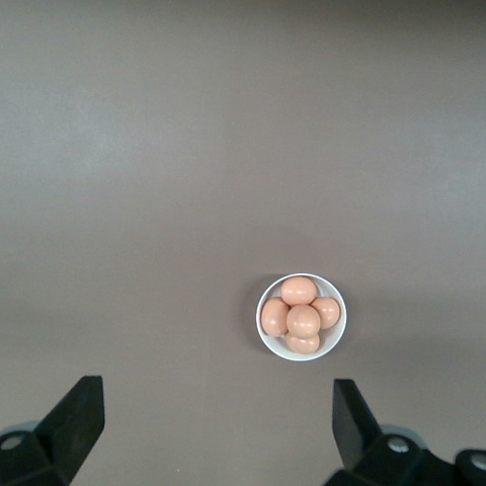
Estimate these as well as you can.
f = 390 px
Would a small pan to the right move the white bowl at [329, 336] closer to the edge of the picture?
No.
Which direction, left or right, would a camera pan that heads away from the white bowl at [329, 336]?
Left.
